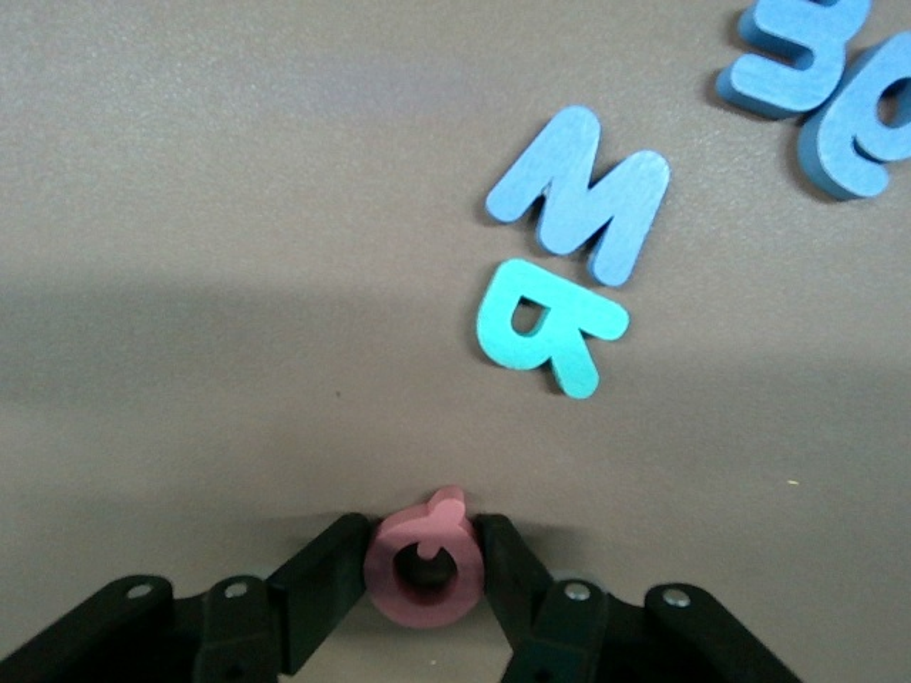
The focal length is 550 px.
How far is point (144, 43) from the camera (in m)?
0.128
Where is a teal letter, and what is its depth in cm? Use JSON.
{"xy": [574, 312], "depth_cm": 13.1}
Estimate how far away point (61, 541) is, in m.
0.149
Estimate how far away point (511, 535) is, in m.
0.142
